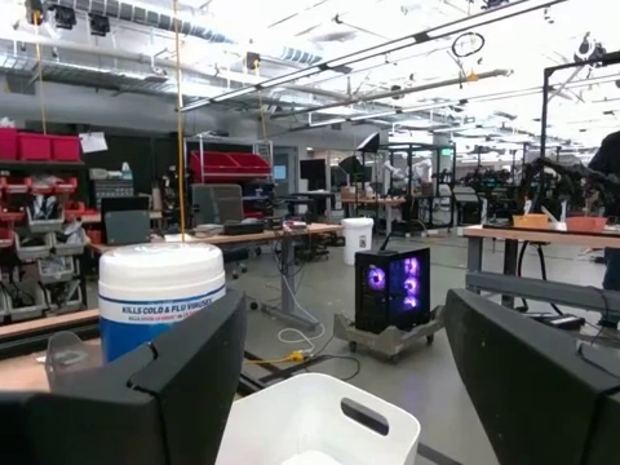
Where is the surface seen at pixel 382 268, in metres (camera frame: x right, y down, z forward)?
(0.383, 0.187, 2.206)

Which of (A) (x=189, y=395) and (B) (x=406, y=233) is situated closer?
(A) (x=189, y=395)

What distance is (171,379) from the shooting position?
0.202 feet

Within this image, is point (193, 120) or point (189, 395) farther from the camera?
point (193, 120)

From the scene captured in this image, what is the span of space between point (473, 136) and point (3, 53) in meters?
5.170

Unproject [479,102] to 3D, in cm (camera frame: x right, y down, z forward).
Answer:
(206.7, -158.1, 510.5)

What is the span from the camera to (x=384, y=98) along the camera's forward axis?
207.29 inches

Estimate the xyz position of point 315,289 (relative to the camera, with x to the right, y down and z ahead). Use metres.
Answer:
(0.050, 0.512, 3.728)

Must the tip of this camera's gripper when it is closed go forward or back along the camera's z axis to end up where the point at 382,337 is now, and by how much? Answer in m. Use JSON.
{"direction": "forward", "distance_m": 2.069}

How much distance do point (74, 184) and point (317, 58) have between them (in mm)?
3245

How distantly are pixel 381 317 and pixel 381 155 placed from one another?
10.499 ft

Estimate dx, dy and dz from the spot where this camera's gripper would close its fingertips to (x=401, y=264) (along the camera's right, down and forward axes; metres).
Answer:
(0.476, 0.150, 2.129)

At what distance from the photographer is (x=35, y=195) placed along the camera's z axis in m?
2.162

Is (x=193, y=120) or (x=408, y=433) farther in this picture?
(x=193, y=120)

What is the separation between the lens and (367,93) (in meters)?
5.258

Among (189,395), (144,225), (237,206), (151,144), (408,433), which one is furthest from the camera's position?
(151,144)

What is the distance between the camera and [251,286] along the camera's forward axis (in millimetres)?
3948

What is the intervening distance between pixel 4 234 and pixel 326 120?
3922 millimetres

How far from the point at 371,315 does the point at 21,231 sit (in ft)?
6.205

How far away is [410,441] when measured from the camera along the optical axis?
326 mm

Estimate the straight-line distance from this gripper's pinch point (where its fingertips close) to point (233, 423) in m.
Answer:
0.294

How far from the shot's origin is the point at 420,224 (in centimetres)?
481.3

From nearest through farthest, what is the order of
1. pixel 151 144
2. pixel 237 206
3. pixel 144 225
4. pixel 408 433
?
pixel 408 433
pixel 144 225
pixel 237 206
pixel 151 144

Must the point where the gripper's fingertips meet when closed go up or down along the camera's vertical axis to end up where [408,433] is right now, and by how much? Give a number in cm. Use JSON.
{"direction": "down", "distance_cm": 14.0}

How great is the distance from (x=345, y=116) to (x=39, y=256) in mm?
3972

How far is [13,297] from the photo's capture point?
207.0 centimetres

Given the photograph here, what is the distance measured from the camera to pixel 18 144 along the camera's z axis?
218.5 cm
